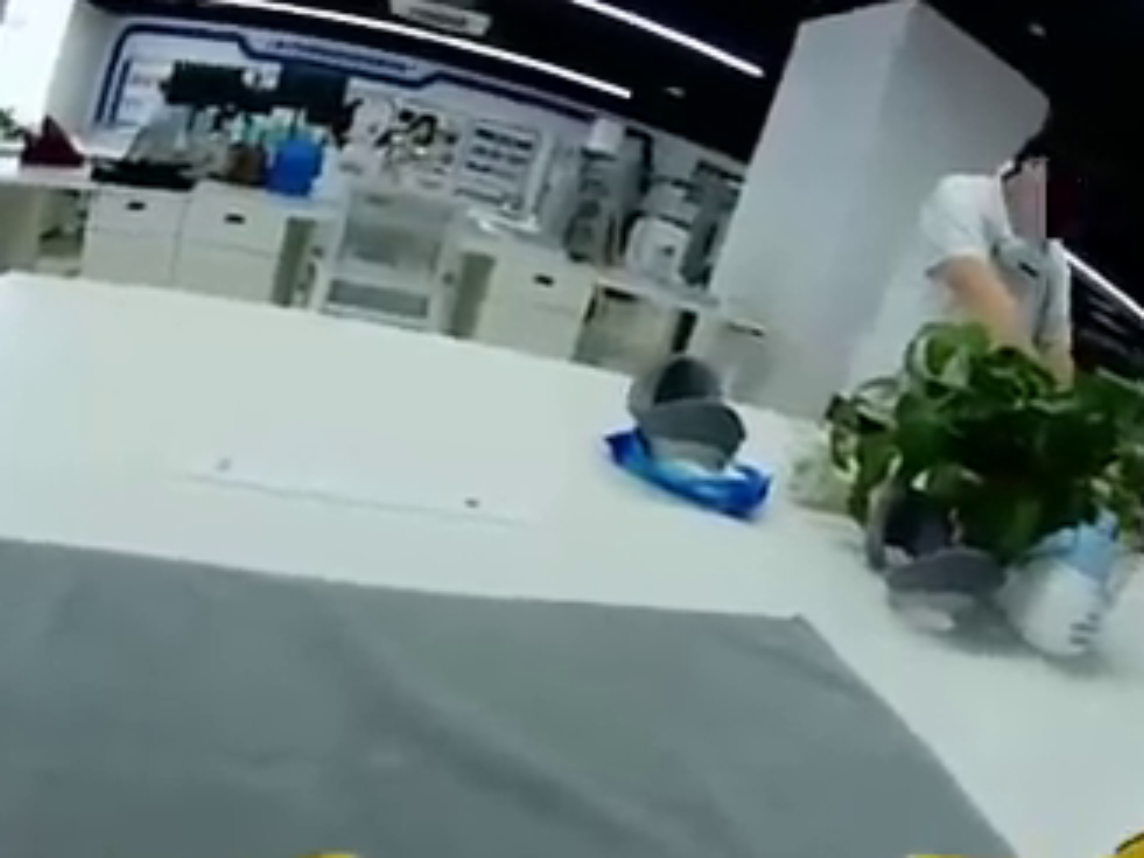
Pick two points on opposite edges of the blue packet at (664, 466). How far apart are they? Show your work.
Physical span ≈ 17.3 cm
Opposite edges: (606, 447), (762, 499)
Span in pixels = √((762 - 606)² + (499 - 447)²) = 164 px
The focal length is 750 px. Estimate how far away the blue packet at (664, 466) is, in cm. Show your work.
Depth = focal length × physical span / span in pixels = 750 × 17.3 / 164 = 79.1 cm
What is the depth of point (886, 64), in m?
2.88
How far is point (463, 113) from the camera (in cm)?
539.3
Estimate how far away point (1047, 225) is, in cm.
141.9
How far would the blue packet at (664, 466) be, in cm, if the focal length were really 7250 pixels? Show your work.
Depth = focal length × physical span / span in pixels = 7250 × 17.3 / 164 = 764.8 cm
